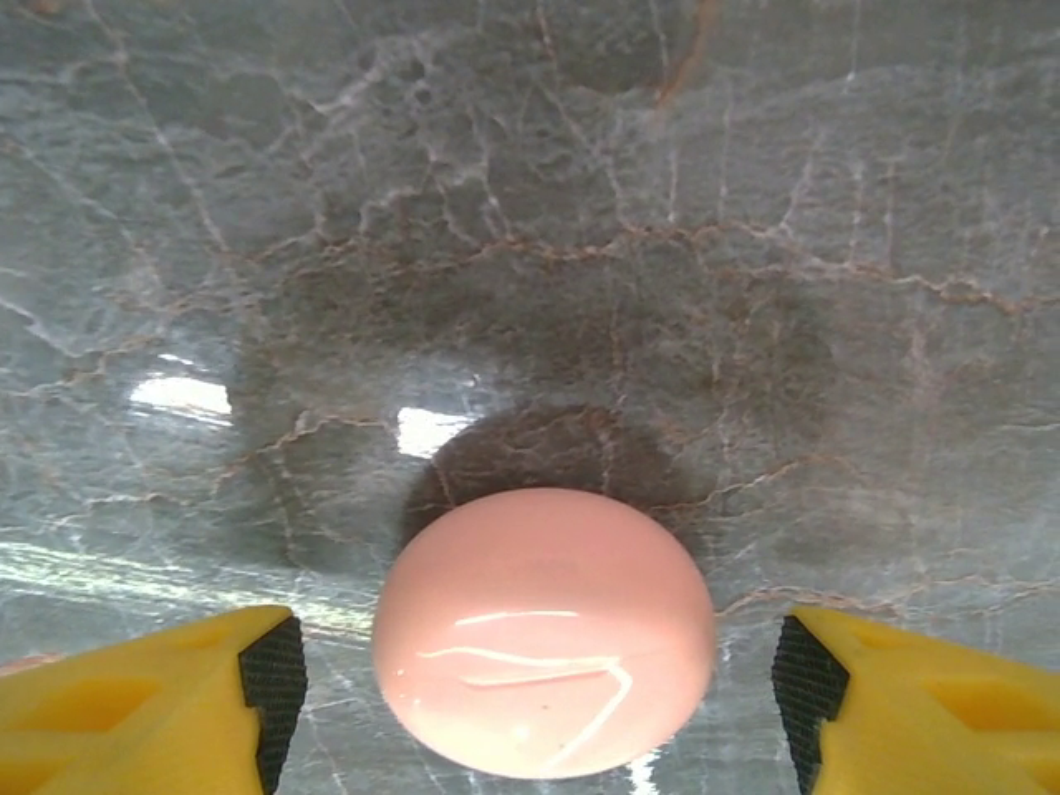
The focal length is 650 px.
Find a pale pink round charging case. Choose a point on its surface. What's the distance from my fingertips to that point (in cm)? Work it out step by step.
Where the fingertips would meet: at (539, 635), depth ≈ 9.3 cm
Pale pink round charging case: at (542, 633), depth ≈ 8.1 cm
Ahead = object depth − fingertip depth = 8.1 − 9.3 = -1.2 cm
Right of the fingertips ≈ 0.0 cm
Down from the fingertips ≈ -0.5 cm
Total distance = √(ahead² + right² + down²) = √((-1.2)² + 0.0² + (-0.5)²) = 1.3 cm
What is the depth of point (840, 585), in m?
0.105
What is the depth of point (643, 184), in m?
0.075
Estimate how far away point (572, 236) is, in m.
0.078
